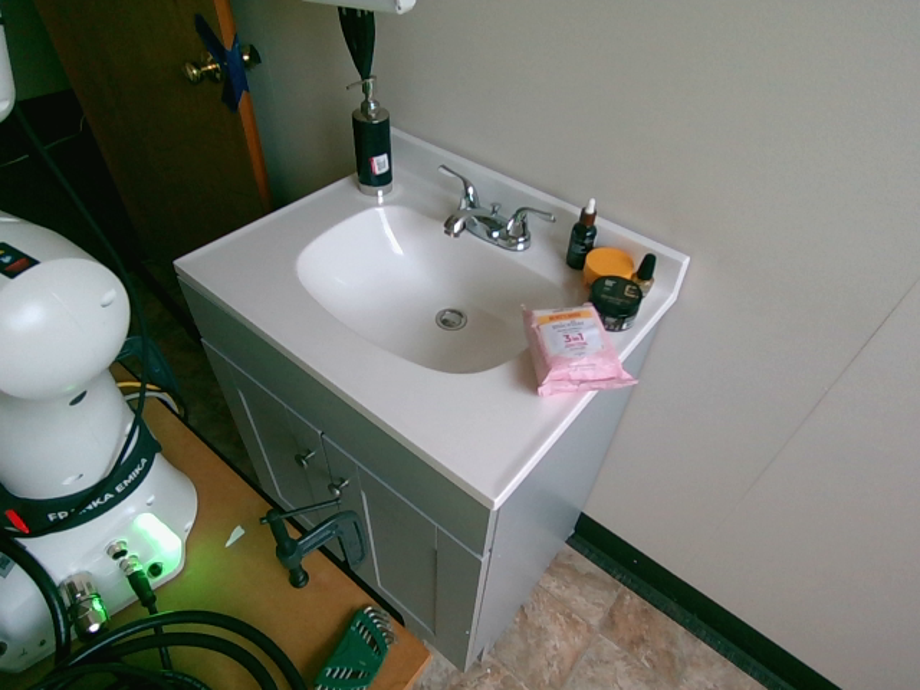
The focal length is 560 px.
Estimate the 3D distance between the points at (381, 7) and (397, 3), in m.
0.03
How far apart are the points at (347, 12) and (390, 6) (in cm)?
8.7
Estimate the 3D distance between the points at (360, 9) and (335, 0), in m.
0.04
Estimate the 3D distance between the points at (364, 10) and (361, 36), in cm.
3.6
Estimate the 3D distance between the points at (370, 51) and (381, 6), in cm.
8.9
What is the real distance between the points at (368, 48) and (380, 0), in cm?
8.8
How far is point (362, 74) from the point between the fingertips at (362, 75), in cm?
1.5
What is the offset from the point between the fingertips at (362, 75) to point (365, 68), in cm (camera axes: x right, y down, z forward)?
0.7, -0.4, -1.4
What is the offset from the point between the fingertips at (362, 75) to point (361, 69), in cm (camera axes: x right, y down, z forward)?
0.1, 0.0, -1.8
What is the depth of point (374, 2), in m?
0.78
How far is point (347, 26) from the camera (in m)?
0.83
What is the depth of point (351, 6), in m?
0.80
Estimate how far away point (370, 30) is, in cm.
83.6
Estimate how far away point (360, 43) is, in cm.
83.7
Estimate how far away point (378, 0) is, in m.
0.77
